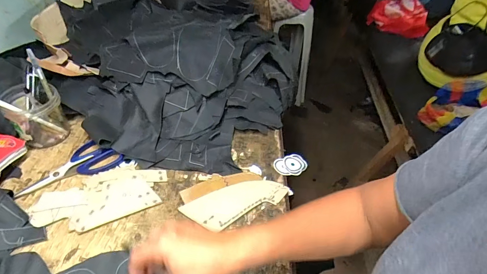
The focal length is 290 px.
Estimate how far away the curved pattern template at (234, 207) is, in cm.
47.8
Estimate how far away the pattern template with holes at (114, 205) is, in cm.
46.6
